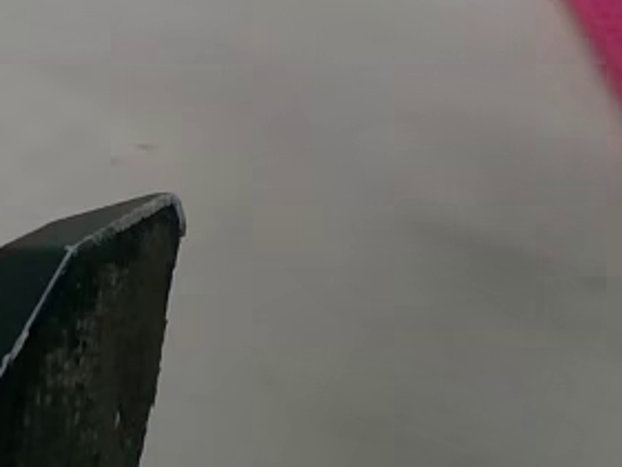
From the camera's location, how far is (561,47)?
201 mm

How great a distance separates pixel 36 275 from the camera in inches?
2.81

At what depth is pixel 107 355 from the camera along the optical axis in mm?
80

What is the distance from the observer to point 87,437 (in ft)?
0.247

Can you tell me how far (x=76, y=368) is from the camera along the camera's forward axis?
0.073 m

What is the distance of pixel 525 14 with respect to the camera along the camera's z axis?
0.679ft
